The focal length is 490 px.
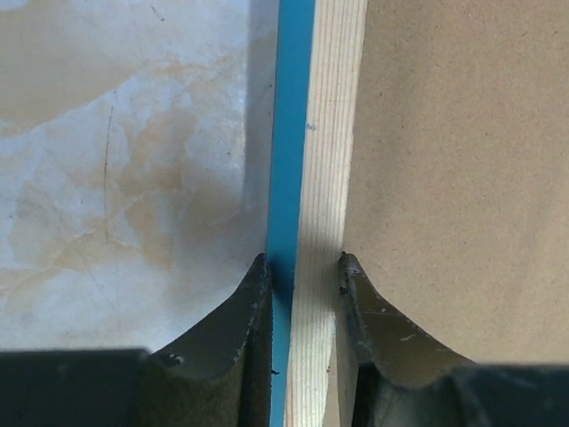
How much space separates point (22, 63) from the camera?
10.9 cm

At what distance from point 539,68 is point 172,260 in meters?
0.14

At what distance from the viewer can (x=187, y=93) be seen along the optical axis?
0.413 feet

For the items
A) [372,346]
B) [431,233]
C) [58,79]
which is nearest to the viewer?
[372,346]

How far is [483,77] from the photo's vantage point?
0.15 metres

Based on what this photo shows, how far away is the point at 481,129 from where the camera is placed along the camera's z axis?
0.16m

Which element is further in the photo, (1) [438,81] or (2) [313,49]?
(1) [438,81]

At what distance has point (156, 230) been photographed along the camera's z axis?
0.442 feet

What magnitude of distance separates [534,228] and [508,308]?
0.115 feet

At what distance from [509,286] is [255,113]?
12.8cm

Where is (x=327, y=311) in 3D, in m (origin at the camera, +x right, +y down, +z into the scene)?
(0.013, 0.030, 0.151)

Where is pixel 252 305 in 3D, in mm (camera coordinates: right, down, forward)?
(-7, 19, 103)

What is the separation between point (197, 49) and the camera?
0.12 m

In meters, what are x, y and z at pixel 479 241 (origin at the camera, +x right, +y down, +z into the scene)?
(0.073, 0.011, 0.179)

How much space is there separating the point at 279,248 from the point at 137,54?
0.06 m

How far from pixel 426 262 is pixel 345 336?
0.06 meters

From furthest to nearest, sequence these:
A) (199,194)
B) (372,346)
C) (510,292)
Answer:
(510,292) > (199,194) > (372,346)

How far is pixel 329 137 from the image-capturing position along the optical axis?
0.446 ft

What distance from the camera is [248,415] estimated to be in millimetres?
84

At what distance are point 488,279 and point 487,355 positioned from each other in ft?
0.13

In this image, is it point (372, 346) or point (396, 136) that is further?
point (396, 136)

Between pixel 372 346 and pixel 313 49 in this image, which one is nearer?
pixel 372 346

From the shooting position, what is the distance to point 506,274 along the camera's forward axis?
19.1cm
